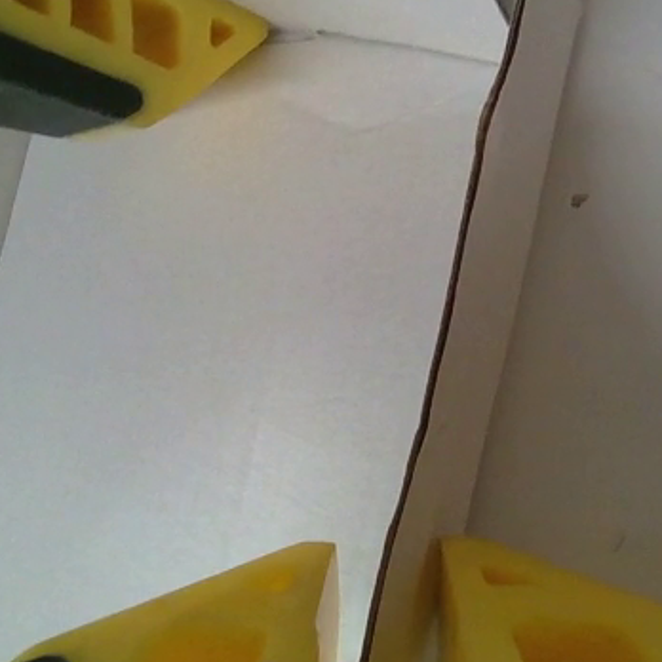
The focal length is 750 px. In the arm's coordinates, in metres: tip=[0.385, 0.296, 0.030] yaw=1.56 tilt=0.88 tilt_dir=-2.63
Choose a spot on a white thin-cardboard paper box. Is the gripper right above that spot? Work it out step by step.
White thin-cardboard paper box: at (244, 341)
Where the gripper would land: (385, 580)
Error right in the image ≈ -0.036 m
Error up in the image ≈ 0.038 m
Image right, in the arm's axes = (cos(yaw), sin(yaw)) = (cos(1.56), sin(1.56)) = (0.011, 1.000)
Image up, in the arm's axes = (-sin(yaw), cos(yaw)) = (-1.000, 0.011)
Move = error right * image right + error up * image up = -0.036 * (0.011, 1.000) + 0.038 * (-1.000, 0.011) = (-0.038, -0.036) m
Goal = tip + move = (0.385, 0.296) + (-0.038, -0.036) = (0.347, 0.260) m
Length of the move = sqrt((-0.038)^2 + (-0.036)^2) = 0.052 m
Lined up (within 0.02 m)? 0.052 >= 0.02, so no
